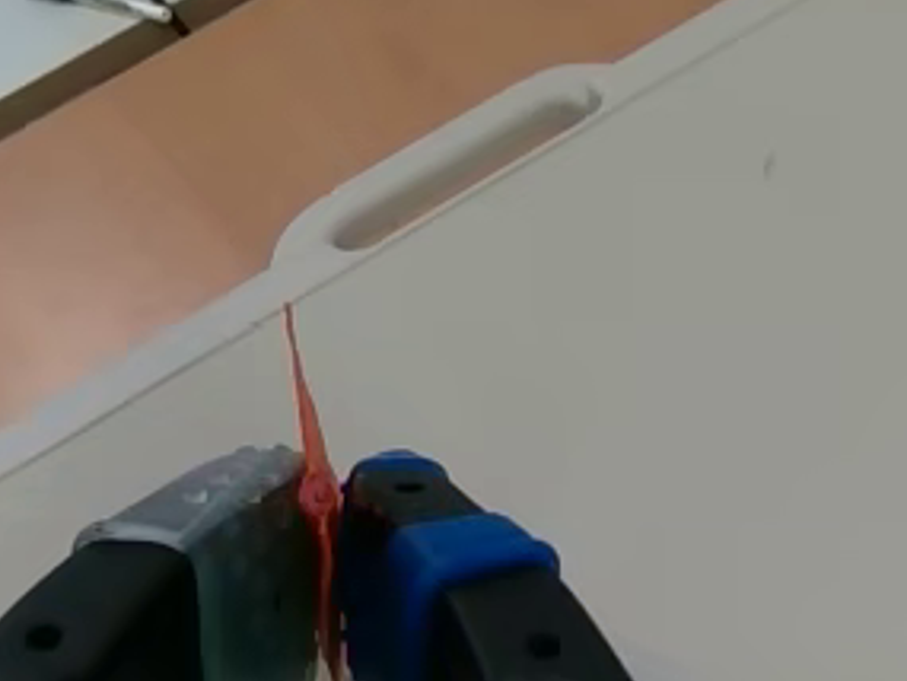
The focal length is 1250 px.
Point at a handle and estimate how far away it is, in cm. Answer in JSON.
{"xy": [542, 109], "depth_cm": 42.4}
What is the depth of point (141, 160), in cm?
78.2
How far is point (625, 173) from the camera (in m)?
0.39
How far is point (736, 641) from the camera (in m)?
0.30
